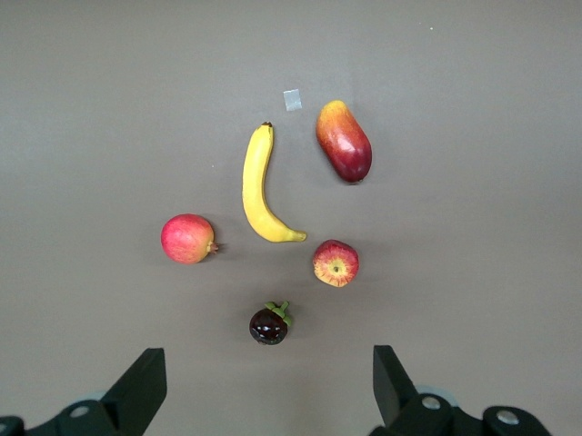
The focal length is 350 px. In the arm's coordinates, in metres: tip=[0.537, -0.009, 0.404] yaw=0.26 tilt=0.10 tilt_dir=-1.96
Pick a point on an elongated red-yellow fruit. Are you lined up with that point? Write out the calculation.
Elongated red-yellow fruit: at (344, 143)
Spot straight below the gripper: (302, 218)
Offset right in the picture ≈ 0.061 m
Offset up in the picture ≈ 0.115 m
Picture right, in the arm's axes = (cos(yaw), sin(yaw)) = (cos(0.26), sin(0.26)) = (0.966, 0.257)
Picture up, in the arm's axes = (-sin(yaw), cos(yaw)) = (-0.257, 0.966)
Move = offset right × picture right + offset up × picture up = 0.061 × (0.966, 0.257) + 0.115 × (-0.257, 0.966) = (0.029, 0.127) m
Target = tip + move = (0.537, -0.009) + (0.029, 0.127) = (0.566, 0.118) m
Length of the move = √(0.029² + 0.127²) = 0.130 m
Lined up (within 0.02 m)? 0.130 ≥ 0.02, so no
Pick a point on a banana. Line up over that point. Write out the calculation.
Banana: at (264, 222)
Spot straight below the gripper: (302, 218)
Offset right in the picture ≈ -0.058 m
Offset up in the picture ≈ 0.001 m
Picture right, in the arm's axes = (cos(yaw), sin(yaw)) = (cos(0.26), sin(0.26)) = (0.966, 0.257)
Picture up, in the arm's axes = (-sin(yaw), cos(yaw)) = (-0.257, 0.966)
Move = offset right × picture right + offset up × picture up = -0.058 × (0.966, 0.257) + 0.001 × (-0.257, 0.966) = (-0.056, -0.014) m
Target = tip + move = (0.537, -0.009) + (-0.056, -0.014) = (0.481, -0.023) m
Length of the move = √((-0.056)² + (-0.014)²) = 0.058 m
Lined up before moving (within 0.02 m)? 0.058 ≥ 0.02, so no
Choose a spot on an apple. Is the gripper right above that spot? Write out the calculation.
Apple: at (336, 262)
Spot straight below the gripper: (302, 218)
Offset right in the picture ≈ 0.051 m
Offset up in the picture ≈ -0.057 m
Picture right, in the arm's axes = (cos(yaw), sin(yaw)) = (cos(0.26), sin(0.26)) = (0.966, 0.257)
Picture up, in the arm's axes = (-sin(yaw), cos(yaw)) = (-0.257, 0.966)
Move = offset right × picture right + offset up × picture up = 0.051 × (0.966, 0.257) + (-0.057) × (-0.257, 0.966) = (0.064, -0.042) m
Target = tip + move = (0.537, -0.009) + (0.064, -0.042) = (0.601, -0.051) m
Length of the move = √(0.064² + (-0.042)²) = 0.077 m
Lined up (within 0.02 m)? 0.077 ≥ 0.02, so no
